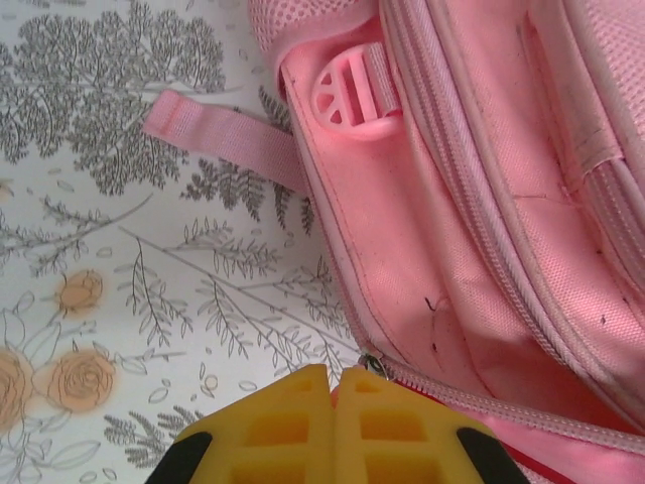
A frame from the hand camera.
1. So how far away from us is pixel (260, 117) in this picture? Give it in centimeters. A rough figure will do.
About 20 cm.
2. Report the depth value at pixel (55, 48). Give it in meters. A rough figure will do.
About 0.20 m.
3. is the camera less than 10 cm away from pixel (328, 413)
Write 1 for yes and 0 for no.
1
